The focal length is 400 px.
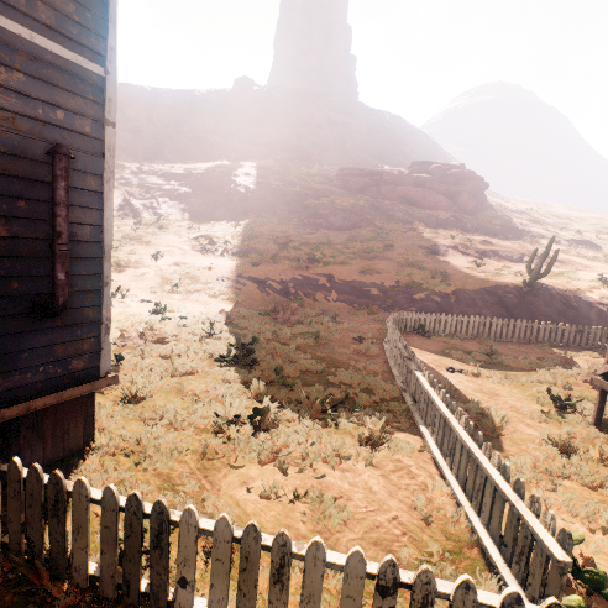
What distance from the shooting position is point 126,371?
9.15m

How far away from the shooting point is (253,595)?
9.85ft

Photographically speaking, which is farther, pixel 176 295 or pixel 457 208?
pixel 457 208

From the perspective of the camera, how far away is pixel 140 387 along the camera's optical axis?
7733 mm

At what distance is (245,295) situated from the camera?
806 inches

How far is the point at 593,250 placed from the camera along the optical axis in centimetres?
3779

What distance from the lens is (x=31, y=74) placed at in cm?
402

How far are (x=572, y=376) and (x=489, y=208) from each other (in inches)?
1760

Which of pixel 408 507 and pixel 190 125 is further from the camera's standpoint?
pixel 190 125

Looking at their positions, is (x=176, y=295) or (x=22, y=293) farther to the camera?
(x=176, y=295)

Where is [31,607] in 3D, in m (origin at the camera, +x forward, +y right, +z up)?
(3.12, -2.27, -2.52)

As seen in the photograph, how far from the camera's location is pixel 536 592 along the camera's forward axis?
3625 millimetres

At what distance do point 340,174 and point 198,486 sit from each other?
154 feet

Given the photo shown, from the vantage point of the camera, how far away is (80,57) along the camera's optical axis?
14.7 feet

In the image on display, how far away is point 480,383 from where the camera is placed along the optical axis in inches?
419

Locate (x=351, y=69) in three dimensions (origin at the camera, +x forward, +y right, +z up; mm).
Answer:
(75954, 8737, 44360)

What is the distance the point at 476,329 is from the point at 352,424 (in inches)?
456

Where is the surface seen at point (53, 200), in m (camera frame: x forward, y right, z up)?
(4.01, -2.66, 1.09)

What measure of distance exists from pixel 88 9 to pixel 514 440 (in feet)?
30.0

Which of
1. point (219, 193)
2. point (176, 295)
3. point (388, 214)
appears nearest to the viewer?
point (176, 295)

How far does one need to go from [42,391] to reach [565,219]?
61082 millimetres

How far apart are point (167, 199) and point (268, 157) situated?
2162 centimetres

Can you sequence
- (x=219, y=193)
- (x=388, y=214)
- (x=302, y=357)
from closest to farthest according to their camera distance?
1. (x=302, y=357)
2. (x=388, y=214)
3. (x=219, y=193)
